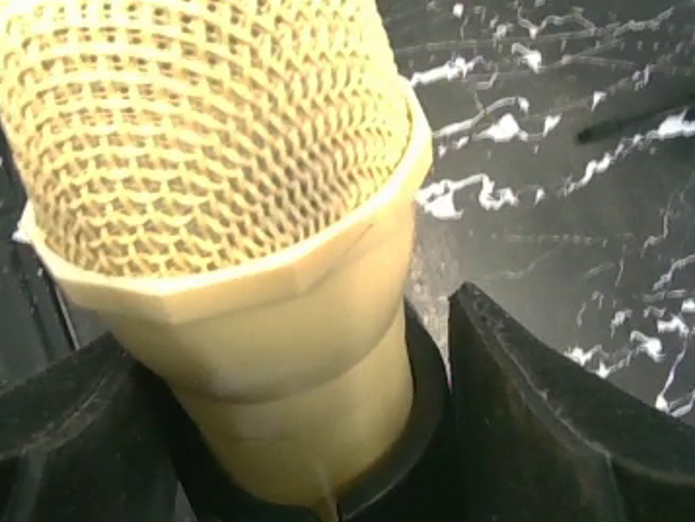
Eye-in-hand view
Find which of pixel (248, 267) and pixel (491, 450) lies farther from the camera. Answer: Pixel (491, 450), I'd say.
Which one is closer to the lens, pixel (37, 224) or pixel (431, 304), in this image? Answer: Pixel (37, 224) is nearer the lens.
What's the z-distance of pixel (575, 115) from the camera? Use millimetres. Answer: Looks like 472 mm.
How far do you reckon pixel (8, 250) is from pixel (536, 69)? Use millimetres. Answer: I get 341 mm.
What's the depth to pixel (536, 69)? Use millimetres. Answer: It's about 472 mm away.
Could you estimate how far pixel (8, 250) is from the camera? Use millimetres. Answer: Its depth is about 452 mm.
